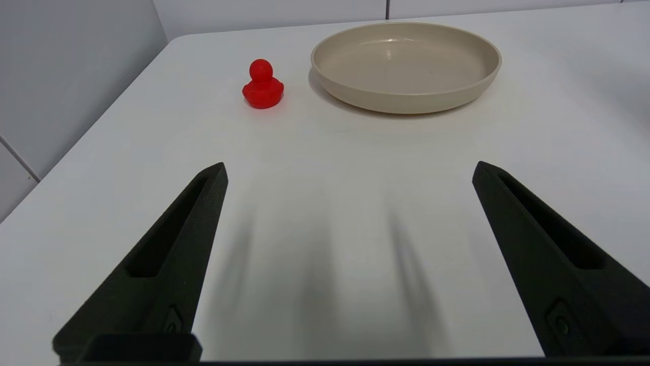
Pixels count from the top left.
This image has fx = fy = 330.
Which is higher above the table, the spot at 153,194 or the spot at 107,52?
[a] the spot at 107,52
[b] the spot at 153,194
[a]
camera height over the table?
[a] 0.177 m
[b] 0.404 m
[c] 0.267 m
[a]
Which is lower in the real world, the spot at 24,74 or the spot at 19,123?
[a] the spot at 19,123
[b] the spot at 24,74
[a]
